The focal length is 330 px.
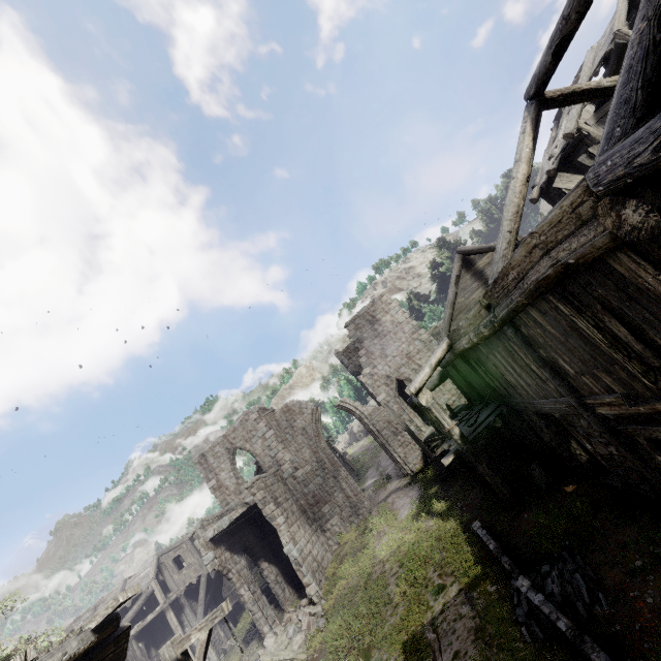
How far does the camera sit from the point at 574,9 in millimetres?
6465

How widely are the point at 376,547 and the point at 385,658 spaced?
20.4 feet

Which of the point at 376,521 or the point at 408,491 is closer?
the point at 376,521

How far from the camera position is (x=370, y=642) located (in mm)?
10484

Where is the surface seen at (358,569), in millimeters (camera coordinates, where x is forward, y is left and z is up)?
(15531, -1335, -11236)

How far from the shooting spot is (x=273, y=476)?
21.4 metres

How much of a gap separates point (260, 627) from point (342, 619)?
277 inches

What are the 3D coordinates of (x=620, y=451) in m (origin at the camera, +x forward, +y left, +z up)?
(7.03, -6.16, -2.58)

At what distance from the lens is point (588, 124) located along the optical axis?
671 inches

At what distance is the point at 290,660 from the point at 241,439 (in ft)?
43.1

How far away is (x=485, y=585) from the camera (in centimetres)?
888

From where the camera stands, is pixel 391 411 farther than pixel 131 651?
No

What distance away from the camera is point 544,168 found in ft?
66.9

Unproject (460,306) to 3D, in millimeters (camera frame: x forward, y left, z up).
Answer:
(17141, -6722, 1259)

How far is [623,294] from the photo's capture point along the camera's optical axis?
167 inches

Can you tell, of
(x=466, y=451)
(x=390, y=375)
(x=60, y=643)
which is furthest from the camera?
(x=390, y=375)

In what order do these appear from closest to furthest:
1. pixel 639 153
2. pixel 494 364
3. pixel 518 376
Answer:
pixel 639 153
pixel 518 376
pixel 494 364

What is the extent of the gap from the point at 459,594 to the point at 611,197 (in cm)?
1033

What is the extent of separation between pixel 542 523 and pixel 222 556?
50.8ft

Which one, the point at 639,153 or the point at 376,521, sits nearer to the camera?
the point at 639,153

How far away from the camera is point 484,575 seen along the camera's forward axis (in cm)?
923

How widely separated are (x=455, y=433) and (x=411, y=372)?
40.3 ft

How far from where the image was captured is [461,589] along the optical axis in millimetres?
9344
